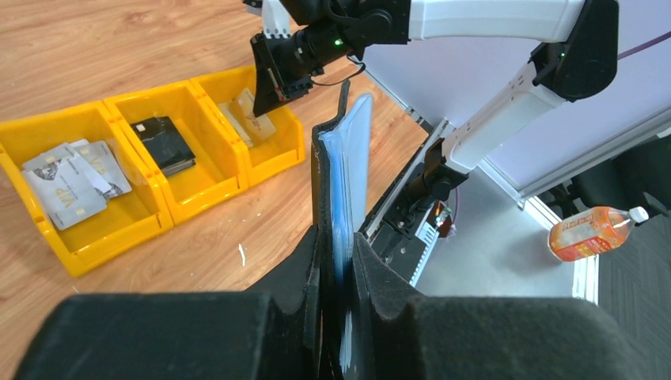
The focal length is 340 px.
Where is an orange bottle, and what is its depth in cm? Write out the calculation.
Position in the image: (589, 229)
Edge pixels: (590, 208), (605, 252)
Size in pixels = √((605 − 590)² + (252 − 208)²) = 46 px
Physical size ≈ 10.3 cm
Depth = focal length × physical size / size in pixels = 340 × 10.3 / 46 = 76.1 cm
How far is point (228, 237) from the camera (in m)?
0.50
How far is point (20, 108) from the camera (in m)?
0.46
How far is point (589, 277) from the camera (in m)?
0.89
